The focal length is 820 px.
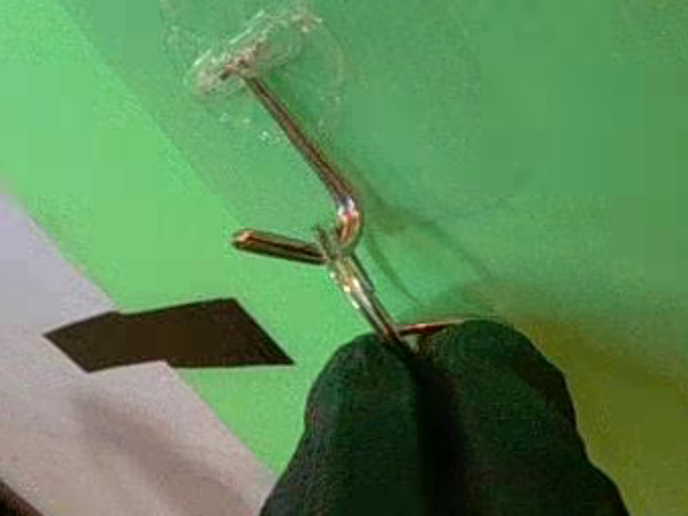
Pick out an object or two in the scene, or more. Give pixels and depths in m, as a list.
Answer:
- hook (320,168): 0.103 m

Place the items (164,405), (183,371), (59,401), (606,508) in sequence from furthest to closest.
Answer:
(59,401) → (164,405) → (183,371) → (606,508)

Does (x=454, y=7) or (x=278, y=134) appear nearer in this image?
(x=454, y=7)

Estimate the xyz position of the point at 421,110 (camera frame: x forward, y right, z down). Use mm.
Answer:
(89, 8, -16)

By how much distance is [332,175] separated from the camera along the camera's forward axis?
0.103m

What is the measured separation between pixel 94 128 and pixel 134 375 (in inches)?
4.07

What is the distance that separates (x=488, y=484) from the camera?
6.8 centimetres

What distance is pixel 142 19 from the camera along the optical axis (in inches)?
4.17

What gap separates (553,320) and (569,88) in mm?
33

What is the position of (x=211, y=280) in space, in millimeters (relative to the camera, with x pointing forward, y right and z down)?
(150, -25, 4)

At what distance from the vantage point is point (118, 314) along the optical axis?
0.194 metres

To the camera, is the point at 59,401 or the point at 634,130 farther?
the point at 59,401

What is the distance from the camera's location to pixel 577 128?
80 millimetres

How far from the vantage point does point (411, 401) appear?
0.082 meters

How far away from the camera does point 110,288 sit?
18.5 centimetres

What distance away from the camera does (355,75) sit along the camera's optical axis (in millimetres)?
92

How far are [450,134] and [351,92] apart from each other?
13 millimetres
